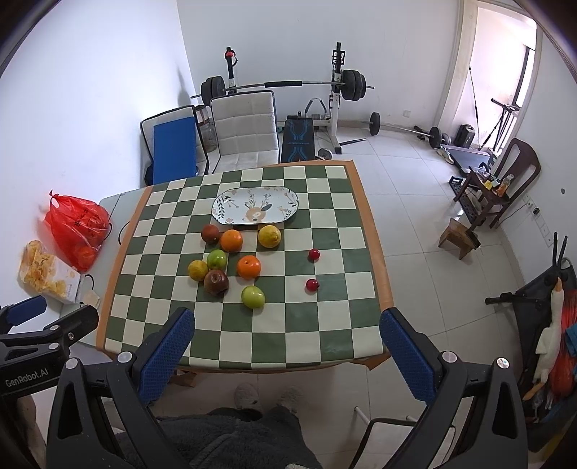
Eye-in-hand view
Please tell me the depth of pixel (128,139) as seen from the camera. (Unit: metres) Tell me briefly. From the lens, pixel (128,139) is about 0.995 metres away.
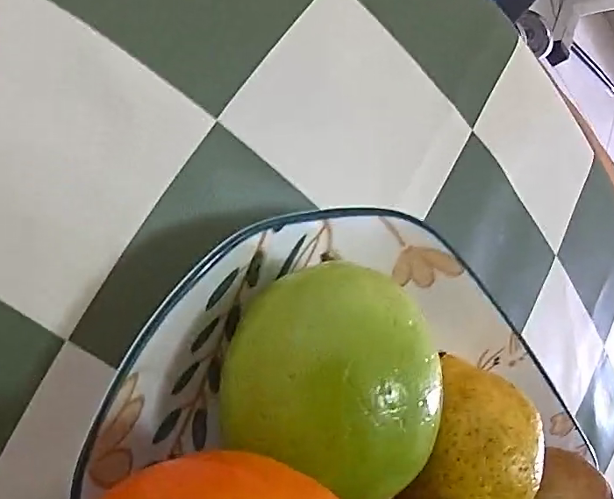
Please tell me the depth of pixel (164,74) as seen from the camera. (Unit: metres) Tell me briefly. From the lens, pixel (164,74) is about 0.145 metres away.
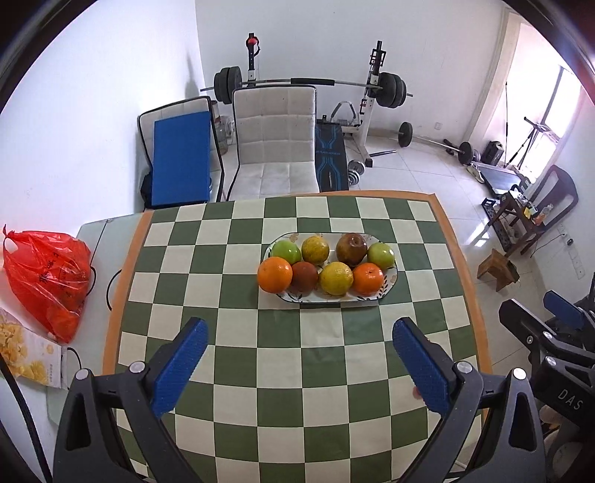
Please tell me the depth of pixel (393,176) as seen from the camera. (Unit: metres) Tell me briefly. From the lens, pixel (393,176) is about 1.763 metres away.
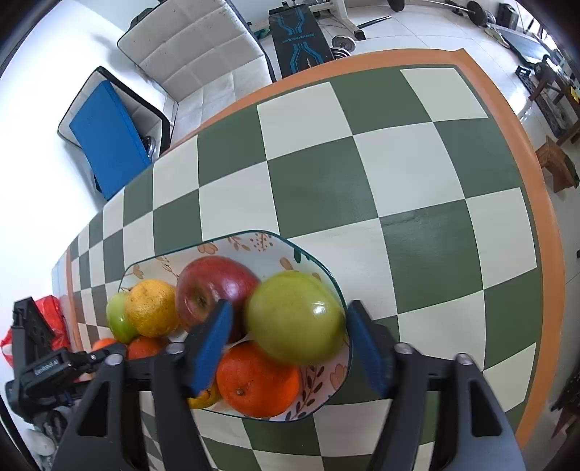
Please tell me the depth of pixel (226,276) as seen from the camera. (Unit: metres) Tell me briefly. From the lens, pixel (226,276) is about 0.131 metres away.
